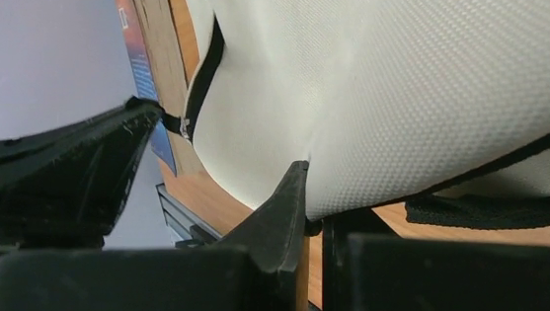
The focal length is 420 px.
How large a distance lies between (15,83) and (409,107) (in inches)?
27.28

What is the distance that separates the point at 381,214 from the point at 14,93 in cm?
62.6

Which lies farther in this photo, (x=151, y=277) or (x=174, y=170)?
(x=174, y=170)

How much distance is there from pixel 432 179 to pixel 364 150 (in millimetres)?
18

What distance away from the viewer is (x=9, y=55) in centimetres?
63.8

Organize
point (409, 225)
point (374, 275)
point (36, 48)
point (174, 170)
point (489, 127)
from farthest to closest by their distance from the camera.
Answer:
point (36, 48), point (174, 170), point (409, 225), point (489, 127), point (374, 275)

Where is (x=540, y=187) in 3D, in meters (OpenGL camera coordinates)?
(0.076, -0.009, -0.115)

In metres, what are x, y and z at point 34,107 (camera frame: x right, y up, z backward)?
(-0.358, 0.074, -0.662)

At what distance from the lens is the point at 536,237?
140 millimetres

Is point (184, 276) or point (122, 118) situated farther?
point (122, 118)

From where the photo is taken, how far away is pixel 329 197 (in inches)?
4.10

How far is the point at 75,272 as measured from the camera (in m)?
0.035

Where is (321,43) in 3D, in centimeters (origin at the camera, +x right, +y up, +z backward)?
(2.2, 5.1, -19.1)

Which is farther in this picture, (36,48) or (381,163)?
(36,48)

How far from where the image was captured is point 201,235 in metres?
0.551

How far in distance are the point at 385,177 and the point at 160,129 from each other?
0.408 m

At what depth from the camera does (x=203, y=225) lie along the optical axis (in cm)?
55.8

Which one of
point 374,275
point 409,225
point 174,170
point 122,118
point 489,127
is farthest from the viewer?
point 174,170

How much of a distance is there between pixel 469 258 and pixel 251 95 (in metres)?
0.218

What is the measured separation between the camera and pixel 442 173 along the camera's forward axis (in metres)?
0.093

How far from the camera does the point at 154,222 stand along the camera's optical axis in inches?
30.94

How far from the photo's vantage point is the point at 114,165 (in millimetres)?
271
